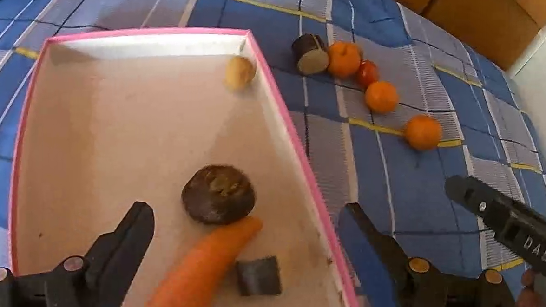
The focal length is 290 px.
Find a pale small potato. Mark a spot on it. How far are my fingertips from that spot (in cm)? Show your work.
Where the fingertips would meet: pixel (244, 201), depth ≈ 13.1 cm
Pale small potato: pixel (240, 72), depth ≈ 23.5 cm
Forward = object depth - fingertip depth = 23.5 - 13.1 = 10.4 cm
Right of the fingertips ≈ -0.4 cm
Down from the fingertips ≈ -8.0 cm
Straight-line distance = √(forward² + right² + down²) = √(10.4² + (-0.4)² + (-8.0)²) = 13.1 cm
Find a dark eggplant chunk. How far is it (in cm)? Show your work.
Pixel: (311, 54)
Edges: (306, 33), (314, 74)
Apparent span = √((314 - 306)² + (74 - 33)²) = 42 px
Physical span ≈ 4.1 cm
Distance from the camera = focal length × physical span / apparent span = 290 × 4.1 / 42 = 28.3 cm
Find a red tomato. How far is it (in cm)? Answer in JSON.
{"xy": [367, 72], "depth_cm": 27.8}
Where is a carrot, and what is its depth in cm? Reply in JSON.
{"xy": [197, 283], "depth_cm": 12.9}
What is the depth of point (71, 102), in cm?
19.4
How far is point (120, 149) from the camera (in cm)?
18.7
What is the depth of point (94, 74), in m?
0.214
